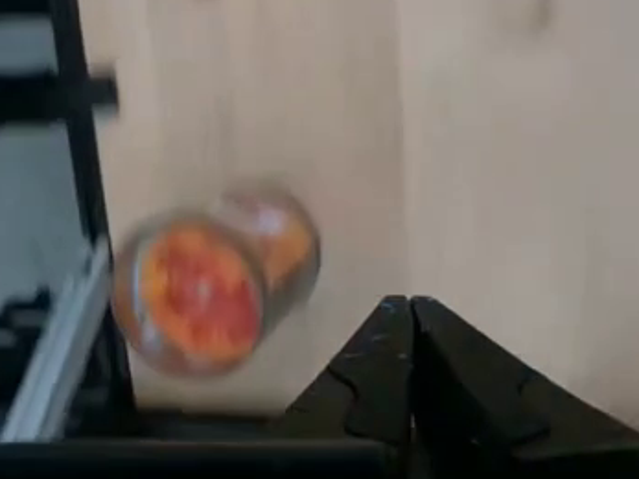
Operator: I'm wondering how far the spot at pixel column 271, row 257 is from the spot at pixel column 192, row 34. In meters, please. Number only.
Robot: 0.14
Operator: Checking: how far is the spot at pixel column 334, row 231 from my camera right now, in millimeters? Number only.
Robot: 337
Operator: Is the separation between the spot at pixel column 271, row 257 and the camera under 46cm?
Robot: yes
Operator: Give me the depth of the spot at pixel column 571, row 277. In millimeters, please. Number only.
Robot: 304
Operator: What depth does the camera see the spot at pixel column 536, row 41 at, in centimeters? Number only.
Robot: 28
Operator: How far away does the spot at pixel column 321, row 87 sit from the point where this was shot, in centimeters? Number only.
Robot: 32
